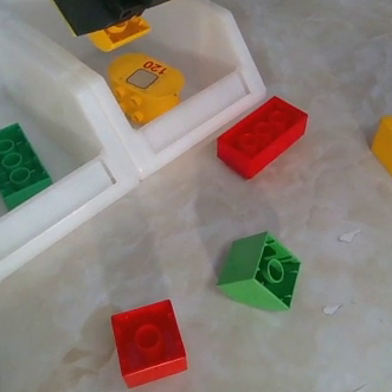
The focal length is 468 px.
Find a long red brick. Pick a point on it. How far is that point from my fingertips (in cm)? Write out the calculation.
Where the fingertips would meet: at (205, 336), depth ≈ 9.4 cm
Long red brick: at (262, 135), depth ≈ 32.6 cm
Forward = object depth - fingertip depth = 32.6 - 9.4 = 23.2 cm
Right of the fingertips ≈ 4.1 cm
Down from the fingertips ≈ -5.6 cm
Total distance = √(forward² + right² + down²) = √(23.2² + 4.1² + (-5.6)²) = 24.2 cm
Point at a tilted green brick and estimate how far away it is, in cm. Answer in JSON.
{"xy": [261, 269], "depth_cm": 25.7}
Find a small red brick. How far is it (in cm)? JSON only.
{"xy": [148, 342], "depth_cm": 23.1}
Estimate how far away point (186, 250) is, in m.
0.290
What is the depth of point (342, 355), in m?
0.245
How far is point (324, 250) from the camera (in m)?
0.288
